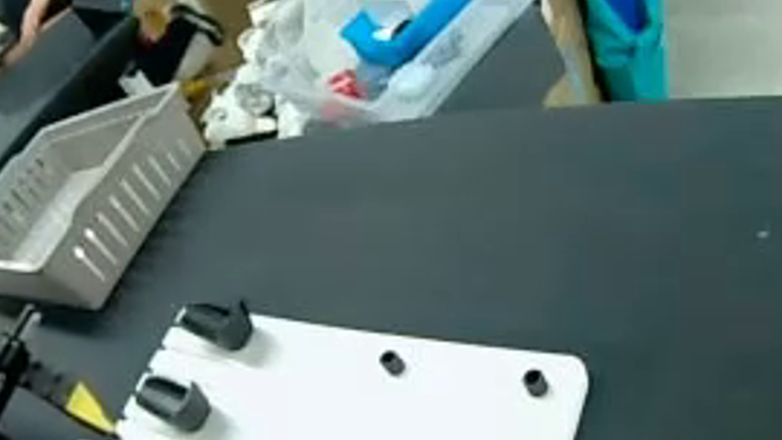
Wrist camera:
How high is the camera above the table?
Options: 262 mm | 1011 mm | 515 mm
262 mm
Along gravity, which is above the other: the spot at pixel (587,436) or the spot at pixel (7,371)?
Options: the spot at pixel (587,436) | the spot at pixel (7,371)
the spot at pixel (7,371)
